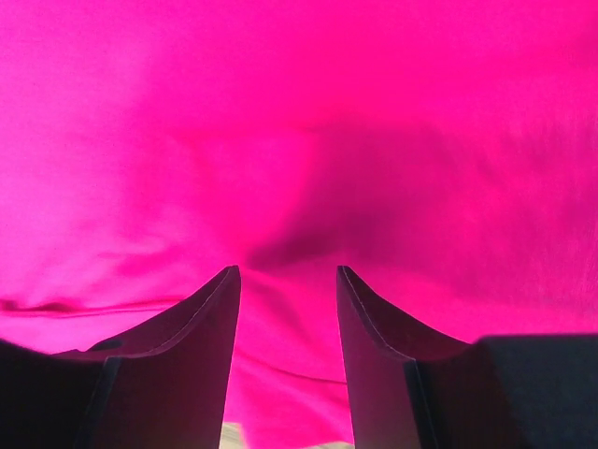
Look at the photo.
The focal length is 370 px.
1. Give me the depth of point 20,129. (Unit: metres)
It's about 0.182 m away.
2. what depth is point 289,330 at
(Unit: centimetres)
19.1 cm, roughly.
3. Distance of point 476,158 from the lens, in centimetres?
12.8 cm or so.
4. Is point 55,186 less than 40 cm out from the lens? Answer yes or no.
Yes.
